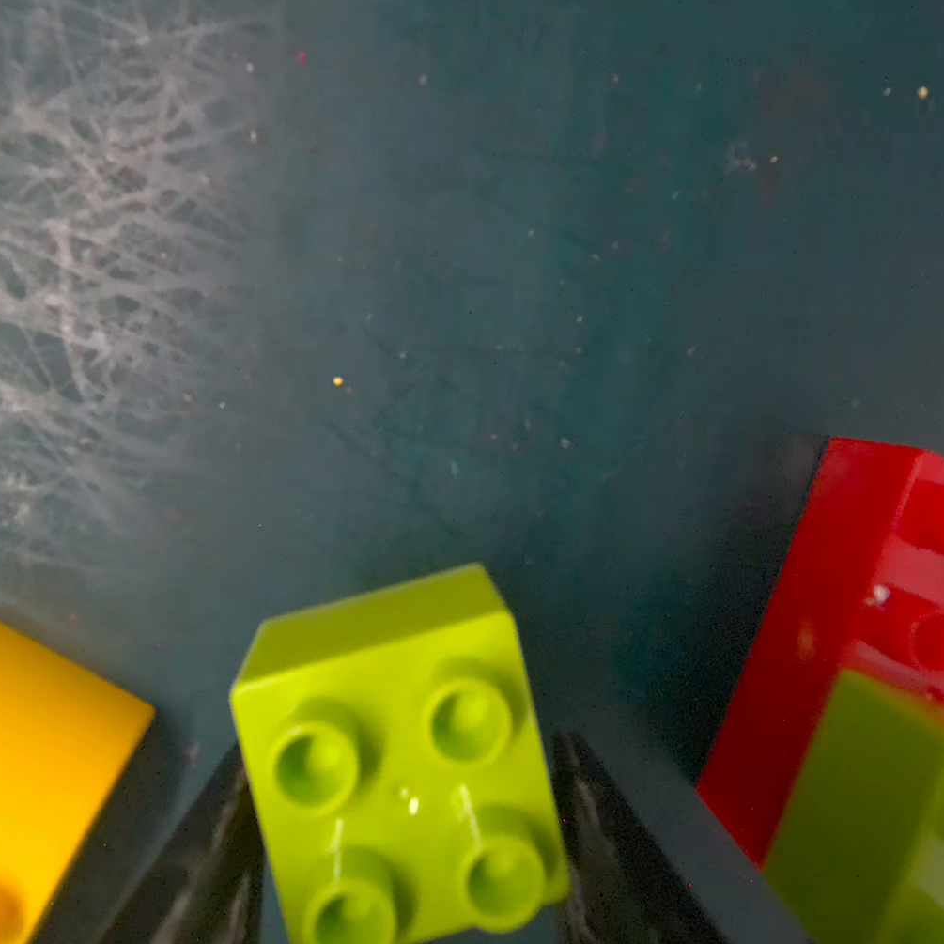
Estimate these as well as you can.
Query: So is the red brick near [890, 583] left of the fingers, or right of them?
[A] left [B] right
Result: [B]
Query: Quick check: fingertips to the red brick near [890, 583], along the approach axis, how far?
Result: 1.2cm.
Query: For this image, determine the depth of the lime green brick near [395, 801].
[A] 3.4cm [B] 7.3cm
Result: [B]
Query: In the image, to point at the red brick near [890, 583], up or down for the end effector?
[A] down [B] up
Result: [B]
